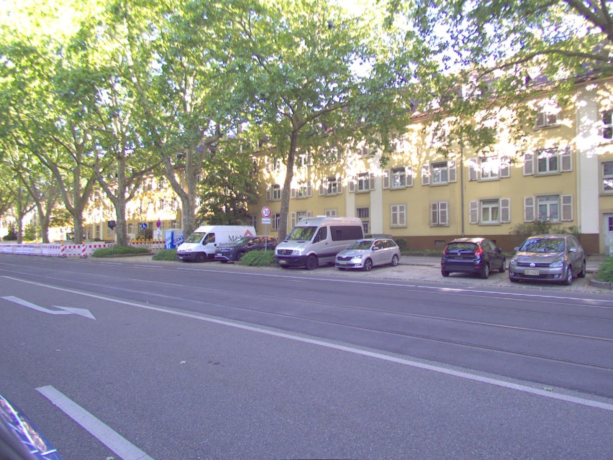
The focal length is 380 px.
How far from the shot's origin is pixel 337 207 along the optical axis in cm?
3387

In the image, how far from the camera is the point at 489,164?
1012 inches

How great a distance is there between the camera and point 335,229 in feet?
65.3

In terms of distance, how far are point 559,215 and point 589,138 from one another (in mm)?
4622

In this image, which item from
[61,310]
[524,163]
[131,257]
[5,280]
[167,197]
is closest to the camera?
[61,310]

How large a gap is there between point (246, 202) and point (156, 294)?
28.2 m

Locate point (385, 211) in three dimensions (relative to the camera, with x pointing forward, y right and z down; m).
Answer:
(30.67, 6.47, -1.48)

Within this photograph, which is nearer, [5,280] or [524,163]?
[5,280]

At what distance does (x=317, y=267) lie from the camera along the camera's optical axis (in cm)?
1894

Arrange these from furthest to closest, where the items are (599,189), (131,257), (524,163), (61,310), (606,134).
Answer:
(131,257) > (606,134) > (524,163) > (599,189) > (61,310)

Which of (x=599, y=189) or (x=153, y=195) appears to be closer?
(x=599, y=189)

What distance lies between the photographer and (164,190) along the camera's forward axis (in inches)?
2052

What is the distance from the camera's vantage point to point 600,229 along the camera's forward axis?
70.1ft

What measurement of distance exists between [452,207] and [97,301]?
23.8m

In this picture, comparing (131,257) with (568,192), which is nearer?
(568,192)

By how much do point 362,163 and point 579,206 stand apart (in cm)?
1572

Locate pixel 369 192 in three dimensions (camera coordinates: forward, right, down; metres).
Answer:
(31.63, 5.28, -3.05)

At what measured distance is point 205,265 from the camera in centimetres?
2357

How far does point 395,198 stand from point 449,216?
15.2ft

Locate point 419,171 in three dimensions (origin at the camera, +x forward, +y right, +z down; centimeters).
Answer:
(2883, 866, -436)

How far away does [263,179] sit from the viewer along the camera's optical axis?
40.3m

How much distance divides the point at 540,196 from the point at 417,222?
839 cm

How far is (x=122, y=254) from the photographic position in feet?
111
